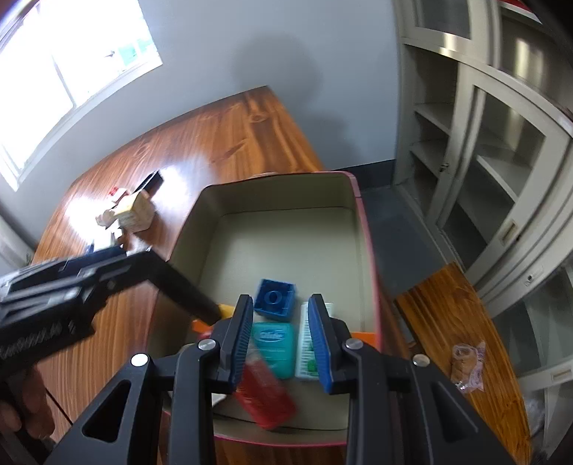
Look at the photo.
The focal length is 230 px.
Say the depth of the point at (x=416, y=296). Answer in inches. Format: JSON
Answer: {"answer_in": 18.7}
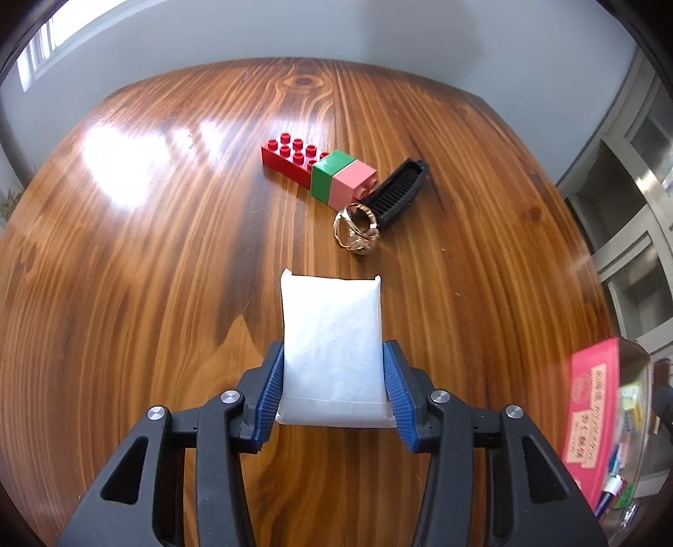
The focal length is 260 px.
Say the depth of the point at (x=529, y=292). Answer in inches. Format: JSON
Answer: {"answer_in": 7.5}
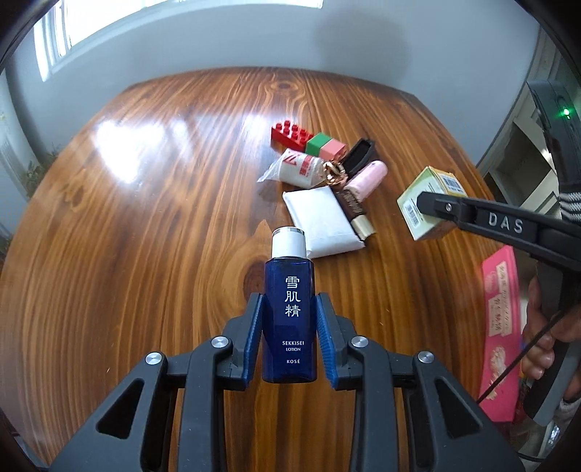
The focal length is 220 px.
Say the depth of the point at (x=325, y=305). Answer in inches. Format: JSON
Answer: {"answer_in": 4.1}
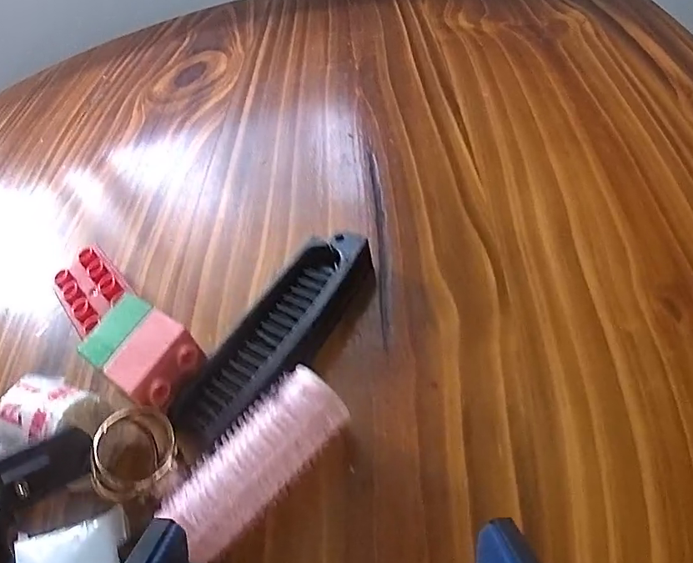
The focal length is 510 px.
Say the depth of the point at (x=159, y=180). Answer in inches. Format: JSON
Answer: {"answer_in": 11.6}
